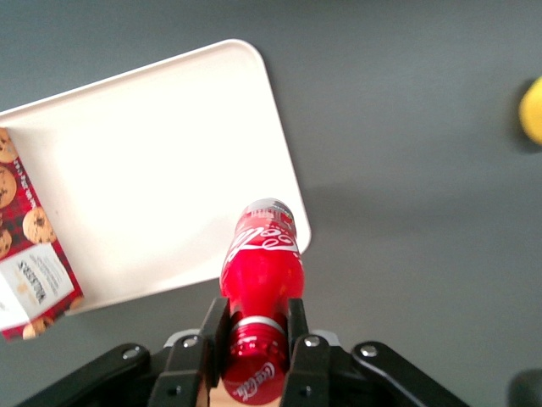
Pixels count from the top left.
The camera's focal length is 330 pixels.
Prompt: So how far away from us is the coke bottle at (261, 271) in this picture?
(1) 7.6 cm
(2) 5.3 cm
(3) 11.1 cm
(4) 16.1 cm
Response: 4

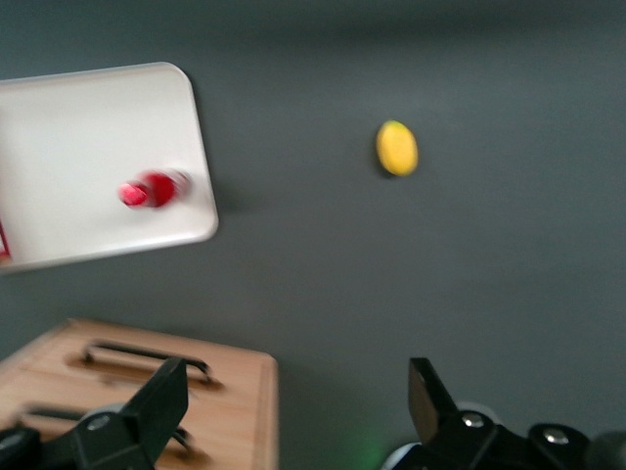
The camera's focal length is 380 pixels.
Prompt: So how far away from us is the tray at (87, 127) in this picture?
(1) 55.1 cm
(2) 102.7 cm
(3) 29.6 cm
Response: 1

